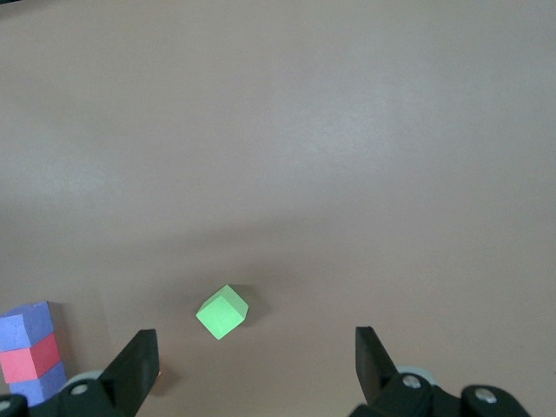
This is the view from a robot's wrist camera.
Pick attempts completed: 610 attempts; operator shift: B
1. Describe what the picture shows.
A green cube sits alone on a plain grayish-beige surface, with a stack of blue and red blocks at the lower left and black gripper fingers along the bottom edge.
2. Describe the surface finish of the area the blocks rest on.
Smooth, plain, with a soft sheen
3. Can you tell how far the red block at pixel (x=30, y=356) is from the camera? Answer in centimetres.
Depth: 58.1 cm.
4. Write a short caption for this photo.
Colored blocks near a robot gripper
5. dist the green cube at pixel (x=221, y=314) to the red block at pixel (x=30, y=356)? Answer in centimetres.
approx 34.6 cm
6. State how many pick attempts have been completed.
610 pick attempts have been completed.
